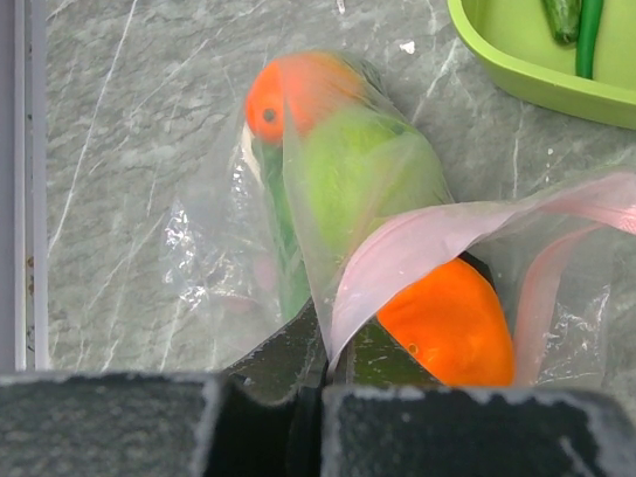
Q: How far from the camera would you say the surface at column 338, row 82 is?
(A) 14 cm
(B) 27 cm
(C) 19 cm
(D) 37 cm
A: (B)
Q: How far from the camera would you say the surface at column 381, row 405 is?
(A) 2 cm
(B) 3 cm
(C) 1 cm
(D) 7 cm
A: (B)
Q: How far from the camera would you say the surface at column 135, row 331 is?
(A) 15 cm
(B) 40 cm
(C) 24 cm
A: (B)
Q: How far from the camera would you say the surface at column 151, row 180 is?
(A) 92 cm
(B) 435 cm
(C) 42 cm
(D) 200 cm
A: (C)
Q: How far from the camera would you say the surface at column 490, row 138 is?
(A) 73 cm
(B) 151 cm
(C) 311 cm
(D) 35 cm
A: (D)
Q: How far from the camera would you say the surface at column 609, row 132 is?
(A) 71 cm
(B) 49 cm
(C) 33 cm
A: (C)
